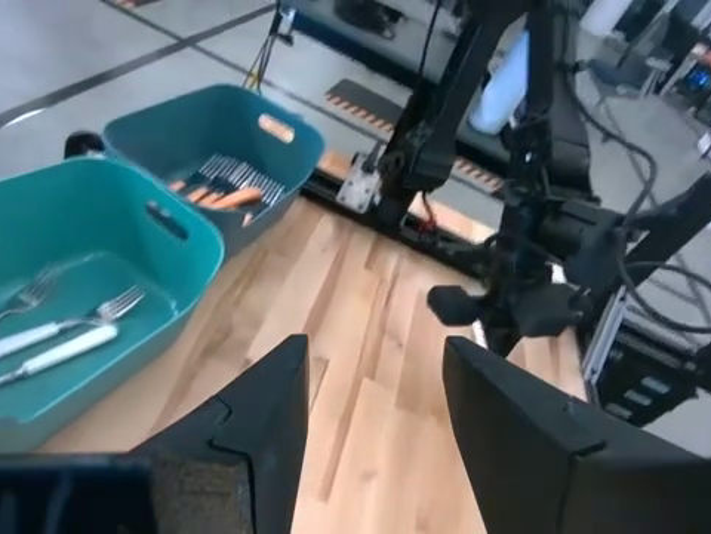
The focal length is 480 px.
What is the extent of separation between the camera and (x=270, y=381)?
0.079 m

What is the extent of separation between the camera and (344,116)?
299.4 cm

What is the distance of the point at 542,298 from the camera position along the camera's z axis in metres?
0.498

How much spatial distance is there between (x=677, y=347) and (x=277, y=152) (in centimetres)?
74.0

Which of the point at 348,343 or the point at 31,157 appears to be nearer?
the point at 348,343

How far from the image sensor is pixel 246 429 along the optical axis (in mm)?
63

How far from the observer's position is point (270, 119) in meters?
0.702

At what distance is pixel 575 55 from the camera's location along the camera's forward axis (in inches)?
19.91

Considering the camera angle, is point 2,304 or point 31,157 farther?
point 31,157

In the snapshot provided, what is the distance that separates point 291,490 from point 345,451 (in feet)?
1.398

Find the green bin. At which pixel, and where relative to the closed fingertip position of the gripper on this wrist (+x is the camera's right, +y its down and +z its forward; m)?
(33, 282), offset (-0.330, -0.004, 0.356)

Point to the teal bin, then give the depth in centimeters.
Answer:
[233, 141], 72.2 centimeters

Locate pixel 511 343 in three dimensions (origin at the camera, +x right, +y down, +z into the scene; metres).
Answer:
(0.183, 0.090, 0.572)

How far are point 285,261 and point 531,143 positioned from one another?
0.333 metres

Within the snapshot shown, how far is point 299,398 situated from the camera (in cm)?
8.6

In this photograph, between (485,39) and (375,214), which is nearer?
(485,39)

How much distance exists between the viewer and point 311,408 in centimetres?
50.3

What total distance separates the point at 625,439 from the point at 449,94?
0.626m

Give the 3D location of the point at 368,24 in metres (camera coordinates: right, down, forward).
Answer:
(0.026, -0.522, 1.036)
